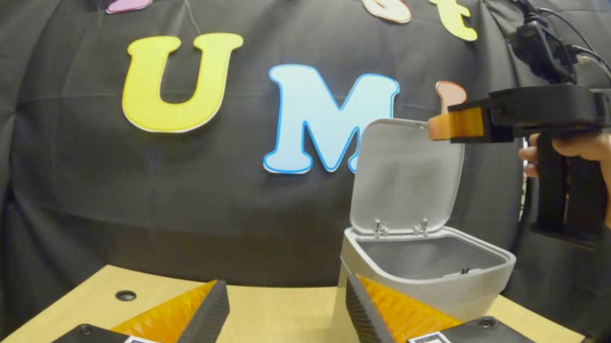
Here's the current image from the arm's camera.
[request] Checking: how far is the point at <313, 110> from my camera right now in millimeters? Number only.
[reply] 674
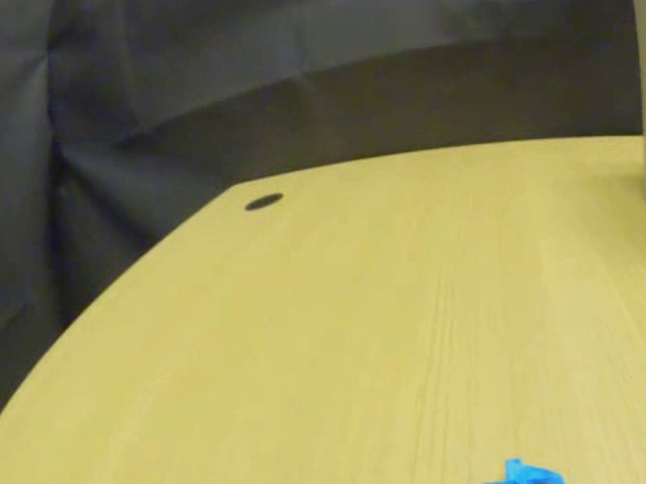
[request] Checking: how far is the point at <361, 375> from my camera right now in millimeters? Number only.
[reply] 242
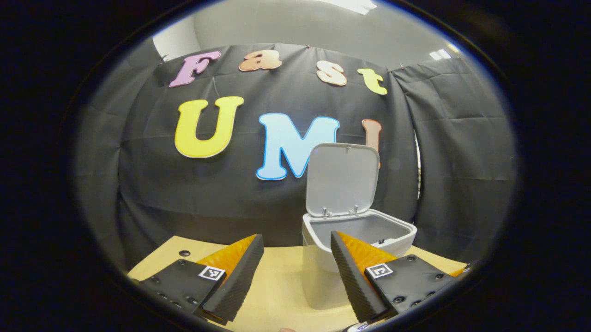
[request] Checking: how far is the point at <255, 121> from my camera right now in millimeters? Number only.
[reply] 614
